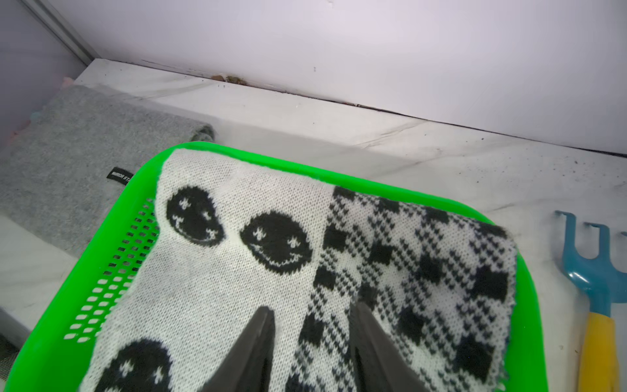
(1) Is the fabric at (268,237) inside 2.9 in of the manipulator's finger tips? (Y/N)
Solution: N.
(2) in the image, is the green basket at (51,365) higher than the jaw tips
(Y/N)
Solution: N.
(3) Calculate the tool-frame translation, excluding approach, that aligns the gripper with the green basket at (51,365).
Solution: 8.5 in to the left, 4.4 in down.
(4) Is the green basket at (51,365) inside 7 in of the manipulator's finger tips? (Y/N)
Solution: N.
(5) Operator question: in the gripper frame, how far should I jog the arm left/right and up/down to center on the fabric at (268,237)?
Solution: 1.5 in to the left, 1.2 in down.
